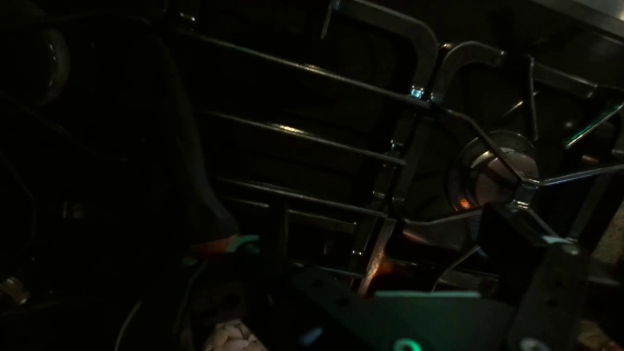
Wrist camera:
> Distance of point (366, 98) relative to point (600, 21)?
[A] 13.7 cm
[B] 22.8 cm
[B]
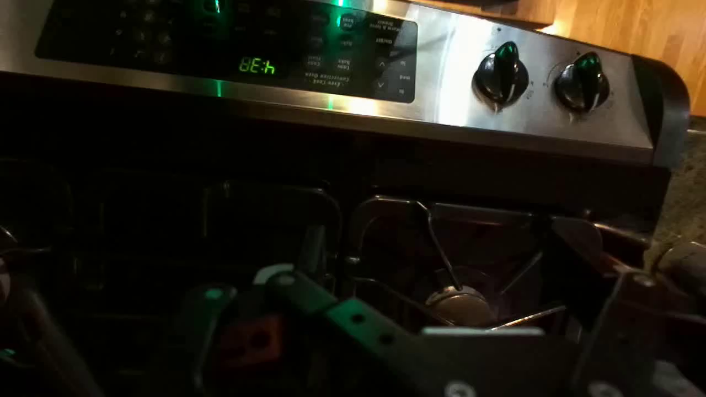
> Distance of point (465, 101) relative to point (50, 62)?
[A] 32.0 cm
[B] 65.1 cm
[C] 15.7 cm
[A]
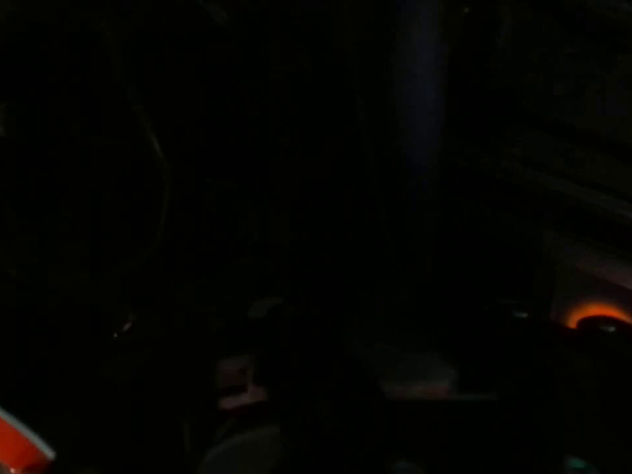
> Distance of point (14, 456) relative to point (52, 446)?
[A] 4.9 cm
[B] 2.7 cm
[B]
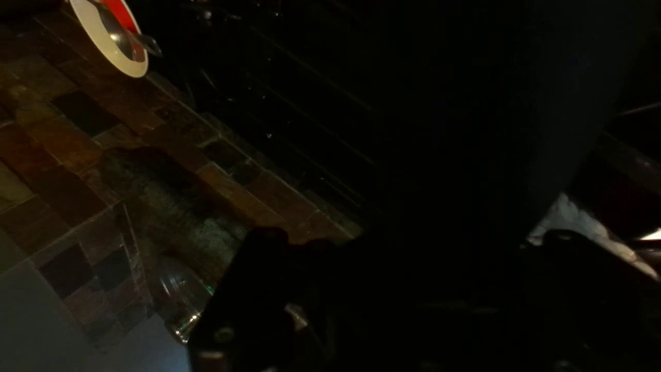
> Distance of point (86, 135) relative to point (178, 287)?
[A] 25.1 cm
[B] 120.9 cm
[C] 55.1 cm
[A]
